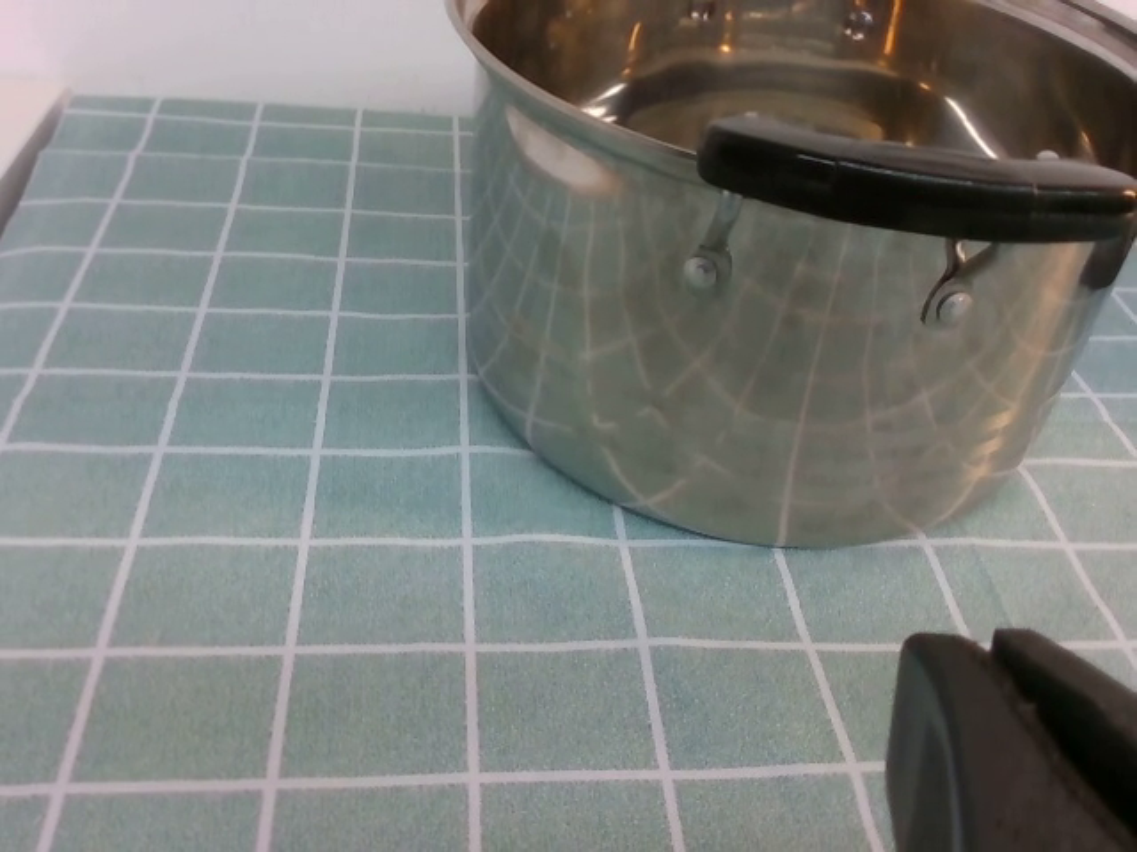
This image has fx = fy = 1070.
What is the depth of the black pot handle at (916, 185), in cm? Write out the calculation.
Physical size ~ 1.2 cm
Edges: (911, 231), (922, 148)
Size in pixels = sqrt((922 - 911)**2 + (231 - 148)**2) = 84 px
Distance = focal length * physical size / size in pixels = 1070 * 1.2 / 84 = 15.3 cm
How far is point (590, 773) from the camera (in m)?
0.21
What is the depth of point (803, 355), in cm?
21.8
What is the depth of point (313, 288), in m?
0.33
